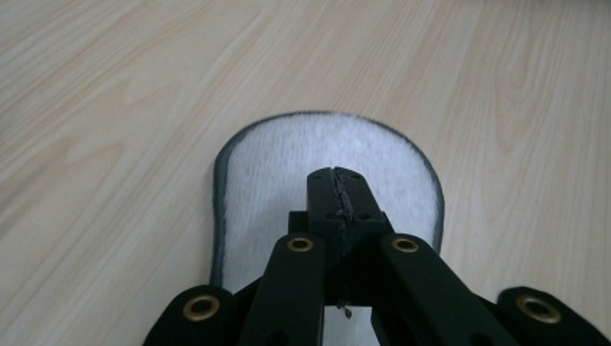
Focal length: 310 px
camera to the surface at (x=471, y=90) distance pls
Close to 18.4 cm.
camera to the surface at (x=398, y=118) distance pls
Close to 16.8 cm.
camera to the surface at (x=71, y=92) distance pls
Close to 14.9 cm.
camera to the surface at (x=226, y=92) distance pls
Close to 16.1 cm.
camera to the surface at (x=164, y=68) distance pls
Close to 16.2 cm.
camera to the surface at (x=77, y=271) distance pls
Close to 11.8 cm.
